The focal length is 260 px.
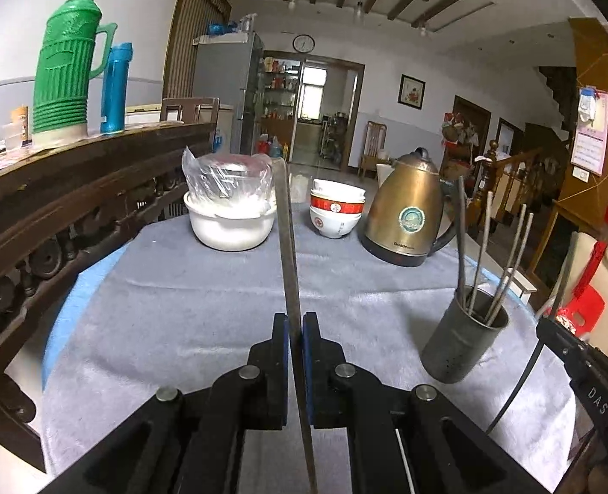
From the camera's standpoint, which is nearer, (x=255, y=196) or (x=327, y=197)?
(x=255, y=196)

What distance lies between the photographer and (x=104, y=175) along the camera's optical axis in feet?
1.121

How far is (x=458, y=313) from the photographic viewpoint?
0.245 m

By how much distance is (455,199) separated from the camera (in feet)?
0.909

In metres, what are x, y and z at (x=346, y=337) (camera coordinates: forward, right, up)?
(0.320, 0.055, -0.115)

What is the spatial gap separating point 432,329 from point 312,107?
4.853 m

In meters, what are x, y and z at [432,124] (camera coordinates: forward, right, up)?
(4.100, 2.428, 2.286)

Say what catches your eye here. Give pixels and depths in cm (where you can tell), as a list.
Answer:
- brass kettle [409,212]: 47.2 cm
- green thermos [67,71]
- grey-clothed table [172,302]: 31.6 cm
- metal chopstick [287,238]: 10.0 cm
- dark grey holder cup [460,338]: 24.0 cm
- carved wooden rail [56,199]

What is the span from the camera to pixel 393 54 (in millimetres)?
3509

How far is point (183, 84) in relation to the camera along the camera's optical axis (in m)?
2.167

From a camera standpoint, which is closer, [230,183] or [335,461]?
[335,461]

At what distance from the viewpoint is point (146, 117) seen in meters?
1.298

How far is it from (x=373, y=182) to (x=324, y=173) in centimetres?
80.6

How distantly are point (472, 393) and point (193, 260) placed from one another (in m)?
0.465

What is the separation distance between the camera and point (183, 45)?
186.4 centimetres

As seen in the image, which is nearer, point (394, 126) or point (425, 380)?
point (425, 380)

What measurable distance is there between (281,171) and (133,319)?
298 mm

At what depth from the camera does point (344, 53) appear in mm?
3578
